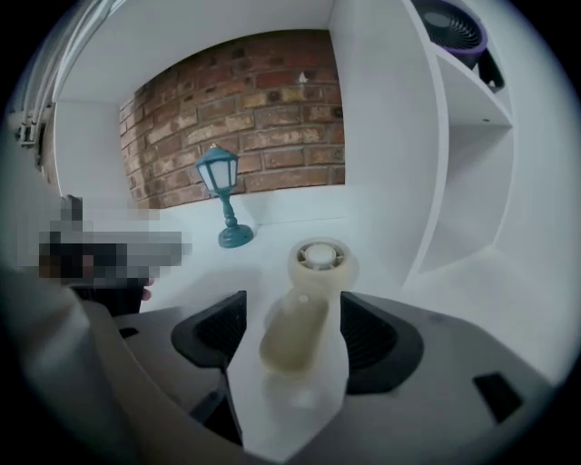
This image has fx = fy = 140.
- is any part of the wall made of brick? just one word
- yes
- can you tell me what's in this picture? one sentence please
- a fisheye view from a gripper over a white surface, with a pale cream object near its jaws, a teal lantern-style lamp, a brick wall behind and white shelves on the right.
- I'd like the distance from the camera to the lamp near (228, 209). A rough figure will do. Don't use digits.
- Two hundred fifty-four millimetres.
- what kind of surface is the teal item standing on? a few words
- a plain white surface
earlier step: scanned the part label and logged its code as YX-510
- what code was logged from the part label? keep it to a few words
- YX-510
